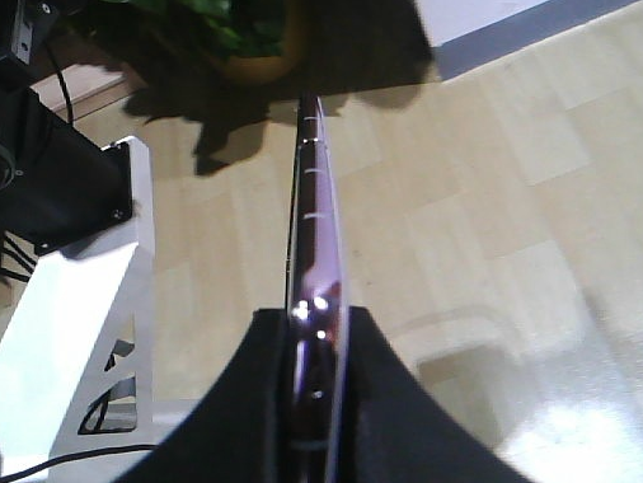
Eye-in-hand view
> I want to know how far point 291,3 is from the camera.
About 1.406 meters.
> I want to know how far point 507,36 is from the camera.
About 1.286 meters.
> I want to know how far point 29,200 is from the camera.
About 0.437 meters.
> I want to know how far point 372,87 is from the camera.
About 1.449 meters.
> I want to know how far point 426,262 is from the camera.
About 1.224 meters.
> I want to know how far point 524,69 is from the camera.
About 1.332 meters.
